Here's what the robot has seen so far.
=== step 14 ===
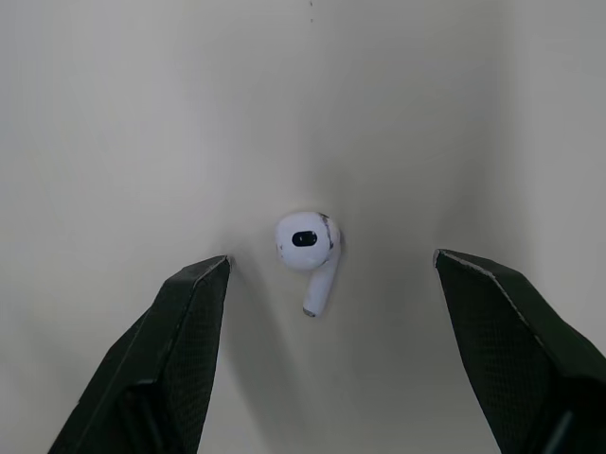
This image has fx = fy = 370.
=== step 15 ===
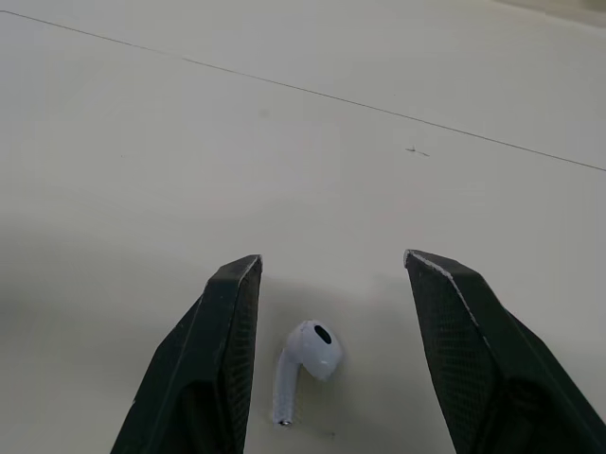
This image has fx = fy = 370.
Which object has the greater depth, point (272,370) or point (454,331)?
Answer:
point (272,370)
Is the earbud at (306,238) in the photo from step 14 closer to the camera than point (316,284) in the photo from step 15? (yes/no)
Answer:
Yes.
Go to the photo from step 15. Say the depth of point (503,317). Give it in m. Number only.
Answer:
0.066
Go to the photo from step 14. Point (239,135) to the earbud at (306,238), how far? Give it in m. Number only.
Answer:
0.034
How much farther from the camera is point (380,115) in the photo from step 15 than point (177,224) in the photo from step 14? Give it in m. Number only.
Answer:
0.093
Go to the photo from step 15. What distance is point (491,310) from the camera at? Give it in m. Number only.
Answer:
0.067
